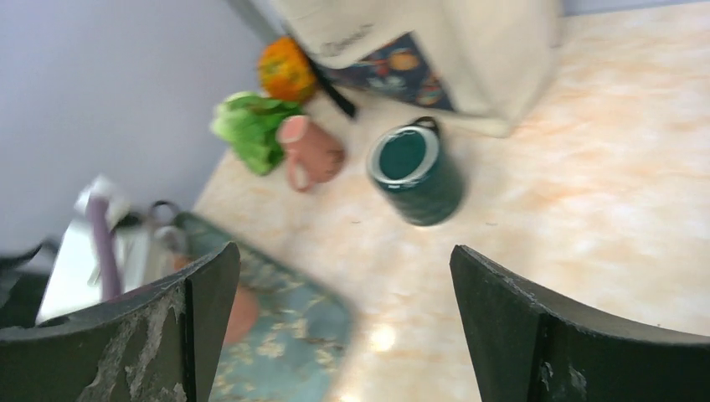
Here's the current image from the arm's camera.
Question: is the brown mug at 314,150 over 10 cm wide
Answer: No.

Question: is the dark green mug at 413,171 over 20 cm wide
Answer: No.

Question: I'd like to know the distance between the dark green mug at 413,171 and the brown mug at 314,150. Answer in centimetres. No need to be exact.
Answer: As the crow flies, the dark green mug at 413,171 to the brown mug at 314,150 is 17 cm.

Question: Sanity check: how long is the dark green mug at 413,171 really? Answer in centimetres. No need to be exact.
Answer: The span of the dark green mug at 413,171 along its longest direction is 11 cm.

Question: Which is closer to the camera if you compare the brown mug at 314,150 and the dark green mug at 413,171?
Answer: From the camera's viewpoint, the closer of the brown mug at 314,150 and the dark green mug at 413,171 is the dark green mug.

